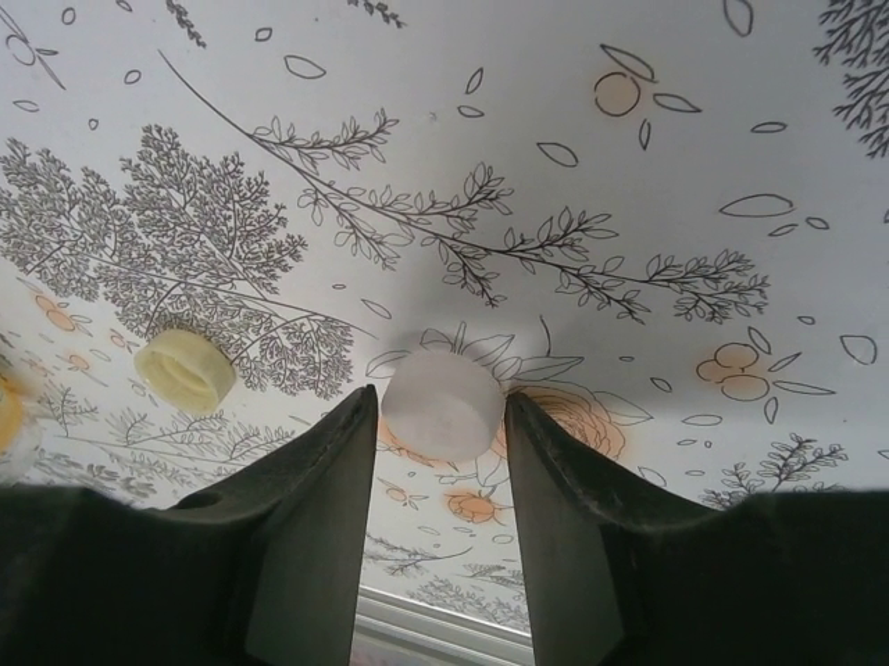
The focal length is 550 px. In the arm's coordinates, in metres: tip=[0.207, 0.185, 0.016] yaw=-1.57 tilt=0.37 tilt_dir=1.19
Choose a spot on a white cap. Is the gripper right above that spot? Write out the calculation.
White cap: at (442, 404)
Spot straight below the gripper: (440, 400)
Offset right in the image: about 0.003 m
Offset up in the image: about 0.008 m
Image right, in the arm's axes = (cos(yaw), sin(yaw)) = (cos(-1.57), sin(-1.57)) = (0.001, -1.000)
Image up, in the arm's axes = (-sin(yaw), cos(yaw)) = (1.000, 0.001)
Move = offset right * image right + offset up * image up = 0.003 * (0.001, -1.000) + 0.008 * (1.000, 0.001) = (0.008, -0.003) m
Goal = tip + move = (0.207, 0.185) + (0.008, -0.003) = (0.215, 0.182) m
Length of the move = sqrt(0.008^2 + (-0.003)^2) = 0.009 m
Lined up (within 0.02 m)? 0.009 < 0.02, so yes
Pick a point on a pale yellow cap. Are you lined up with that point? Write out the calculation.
Pale yellow cap: at (184, 369)
Spot straight below the gripper: (440, 400)
Offset right in the image: about -0.095 m
Offset up in the image: about -0.022 m, after correcting for the viewing angle (in raw pixels, the point is above the landing spot)
Image right, in the arm's axes = (cos(yaw), sin(yaw)) = (cos(-1.57), sin(-1.57)) = (0.001, -1.000)
Image up, in the arm's axes = (-sin(yaw), cos(yaw)) = (1.000, 0.001)
Move = offset right * image right + offset up * image up = -0.095 * (0.001, -1.000) + (-0.022) * (1.000, 0.001) = (-0.022, 0.095) m
Goal = tip + move = (0.207, 0.185) + (-0.022, 0.095) = (0.185, 0.280) m
Length of the move = sqrt((-0.022)^2 + 0.095^2) = 0.098 m
Lined up (within 0.02 m)? 0.098 >= 0.02, so no
